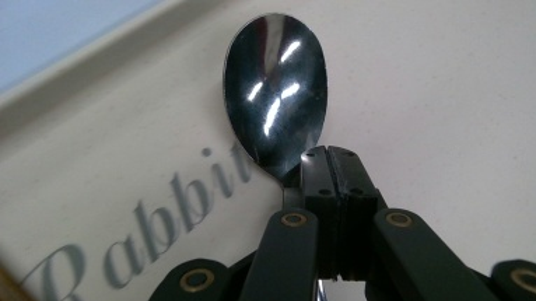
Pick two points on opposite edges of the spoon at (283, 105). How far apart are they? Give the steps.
Actual span ≈ 3.1 cm
Endpoints: (226, 105), (326, 105)
Span in the image = 326 − 226 = 100 px
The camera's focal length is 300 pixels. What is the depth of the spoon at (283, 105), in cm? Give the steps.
Distance = focal length × actual span ÷ span in the image = 300 × 3.1 ÷ 100 = 9.3 cm
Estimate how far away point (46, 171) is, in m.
0.09
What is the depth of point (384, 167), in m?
0.12
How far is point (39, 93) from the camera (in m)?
0.08
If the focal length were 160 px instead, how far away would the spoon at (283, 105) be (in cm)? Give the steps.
Distance = focal length × actual span ÷ span in the image = 160 × 3.1 ÷ 100 = 5.0 cm
